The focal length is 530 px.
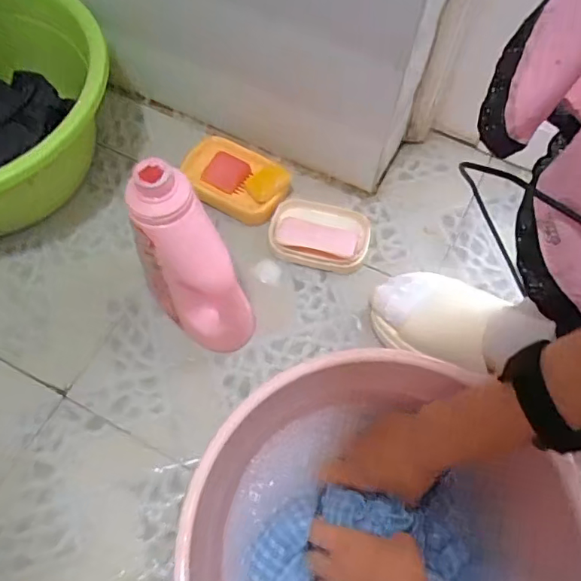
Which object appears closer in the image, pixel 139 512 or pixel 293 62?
pixel 139 512

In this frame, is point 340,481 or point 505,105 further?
point 340,481

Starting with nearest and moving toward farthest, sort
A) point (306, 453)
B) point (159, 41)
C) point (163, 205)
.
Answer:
point (163, 205)
point (306, 453)
point (159, 41)

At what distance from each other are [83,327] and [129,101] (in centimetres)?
34.7

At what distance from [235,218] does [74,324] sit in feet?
0.75

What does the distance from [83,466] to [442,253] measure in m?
0.47

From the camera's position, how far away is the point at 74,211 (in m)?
0.67

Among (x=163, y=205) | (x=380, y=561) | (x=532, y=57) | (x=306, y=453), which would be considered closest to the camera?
(x=532, y=57)

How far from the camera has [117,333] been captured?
23.26 inches

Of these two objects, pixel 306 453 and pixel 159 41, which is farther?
pixel 159 41

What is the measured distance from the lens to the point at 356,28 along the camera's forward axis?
1.697ft

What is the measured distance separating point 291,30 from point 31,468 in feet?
1.71

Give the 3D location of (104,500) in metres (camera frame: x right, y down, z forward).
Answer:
(-0.183, 0.206, 0.517)

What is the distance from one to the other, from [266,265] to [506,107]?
346 millimetres

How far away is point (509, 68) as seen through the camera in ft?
1.13

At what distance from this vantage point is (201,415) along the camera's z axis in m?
0.56

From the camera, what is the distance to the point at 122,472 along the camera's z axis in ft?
1.74

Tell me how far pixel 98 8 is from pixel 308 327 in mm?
460

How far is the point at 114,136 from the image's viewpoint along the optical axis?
738mm

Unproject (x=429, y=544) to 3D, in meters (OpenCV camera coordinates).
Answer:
(0.121, 0.221, 0.459)

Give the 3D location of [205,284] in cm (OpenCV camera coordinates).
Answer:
(-8.0, -0.6, 49.9)

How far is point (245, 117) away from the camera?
0.69 metres

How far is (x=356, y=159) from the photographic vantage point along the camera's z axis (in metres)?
0.66
